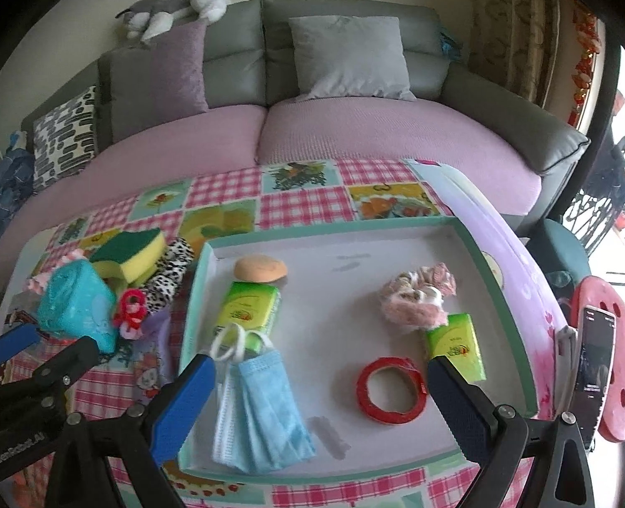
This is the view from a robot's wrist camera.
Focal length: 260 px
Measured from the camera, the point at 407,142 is 50.1cm away.
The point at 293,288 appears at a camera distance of 25.2cm.
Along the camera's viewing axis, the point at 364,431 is 15.9cm out.
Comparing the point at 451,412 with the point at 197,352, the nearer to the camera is the point at 451,412.
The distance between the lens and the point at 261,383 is 17.0cm.
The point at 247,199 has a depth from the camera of 36.3cm.
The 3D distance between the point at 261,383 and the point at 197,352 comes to 7.5cm.
